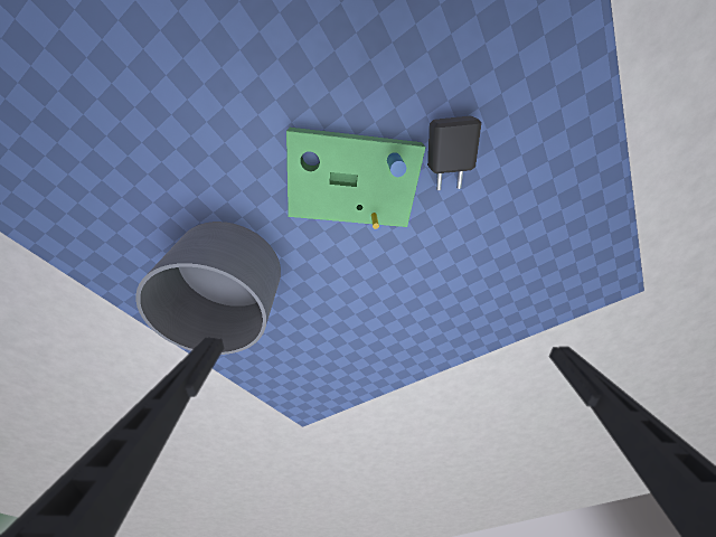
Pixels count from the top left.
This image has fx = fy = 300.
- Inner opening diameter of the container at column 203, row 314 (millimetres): 106
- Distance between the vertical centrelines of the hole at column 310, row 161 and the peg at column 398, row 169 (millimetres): 73
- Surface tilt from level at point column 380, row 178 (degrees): 0
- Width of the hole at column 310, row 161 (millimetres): 17
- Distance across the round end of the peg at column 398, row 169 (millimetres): 13
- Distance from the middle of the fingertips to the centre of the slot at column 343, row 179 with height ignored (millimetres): 19
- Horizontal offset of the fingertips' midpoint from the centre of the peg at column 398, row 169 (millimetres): 29
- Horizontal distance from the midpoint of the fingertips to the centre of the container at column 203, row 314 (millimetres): 186
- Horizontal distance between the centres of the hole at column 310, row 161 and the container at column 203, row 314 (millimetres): 158
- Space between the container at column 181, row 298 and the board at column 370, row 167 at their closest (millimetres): 47
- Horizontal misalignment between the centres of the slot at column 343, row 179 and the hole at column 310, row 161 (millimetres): 33
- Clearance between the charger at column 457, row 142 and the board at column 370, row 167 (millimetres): 5
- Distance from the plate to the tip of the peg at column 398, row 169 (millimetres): 27
